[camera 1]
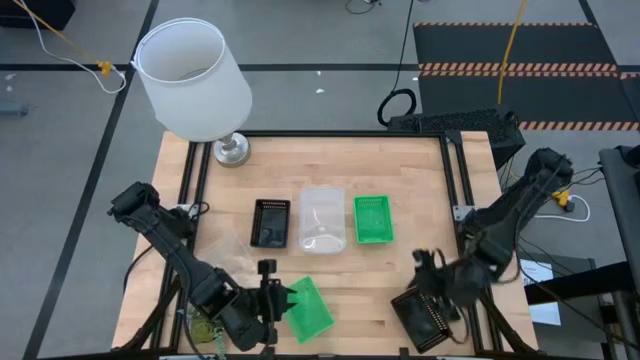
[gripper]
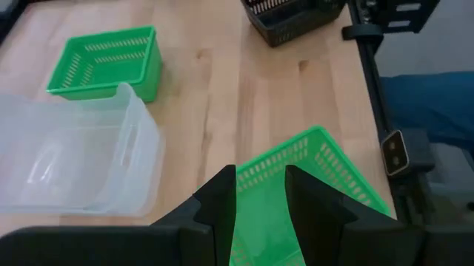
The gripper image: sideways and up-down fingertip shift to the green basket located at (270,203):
0.027 meters right / 0.121 meters down
